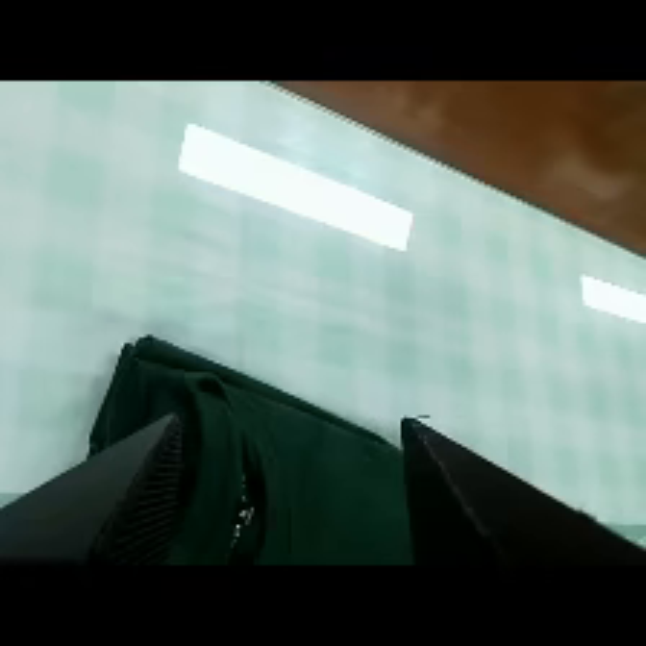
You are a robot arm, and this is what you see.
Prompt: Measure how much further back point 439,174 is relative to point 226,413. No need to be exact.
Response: 263 millimetres more distance.

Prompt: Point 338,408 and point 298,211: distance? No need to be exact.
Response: Looks like 171 millimetres.

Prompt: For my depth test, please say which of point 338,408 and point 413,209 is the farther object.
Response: Looks like point 413,209.

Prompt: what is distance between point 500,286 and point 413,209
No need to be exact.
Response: Looks like 135 millimetres.

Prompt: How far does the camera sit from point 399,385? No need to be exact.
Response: Estimated at 614 millimetres.

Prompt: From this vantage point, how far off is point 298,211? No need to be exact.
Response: Roughly 596 millimetres.

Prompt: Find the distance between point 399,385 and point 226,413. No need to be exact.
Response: roughly 202 millimetres

